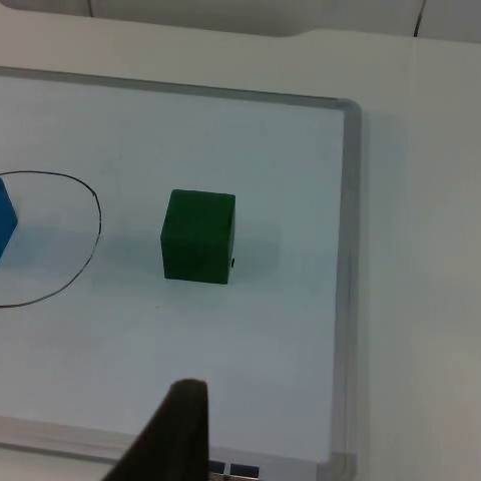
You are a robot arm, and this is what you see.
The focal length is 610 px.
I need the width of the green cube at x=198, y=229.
2 inches.

